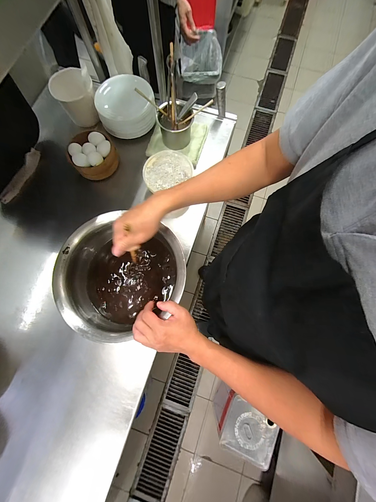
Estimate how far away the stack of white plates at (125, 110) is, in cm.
62.8
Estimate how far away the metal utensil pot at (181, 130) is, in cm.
62.8
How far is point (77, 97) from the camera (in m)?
0.581
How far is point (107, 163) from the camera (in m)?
0.582
